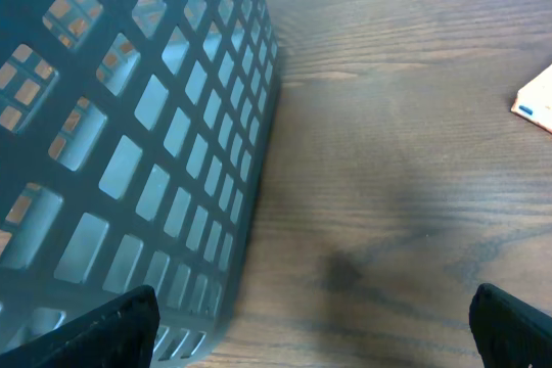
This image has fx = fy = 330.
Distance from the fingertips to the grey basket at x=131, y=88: 111 mm.
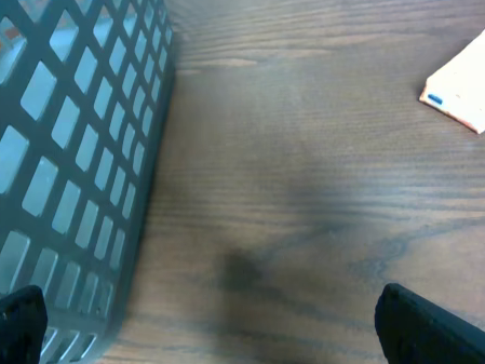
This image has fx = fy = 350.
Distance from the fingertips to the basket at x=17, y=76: 113 mm.
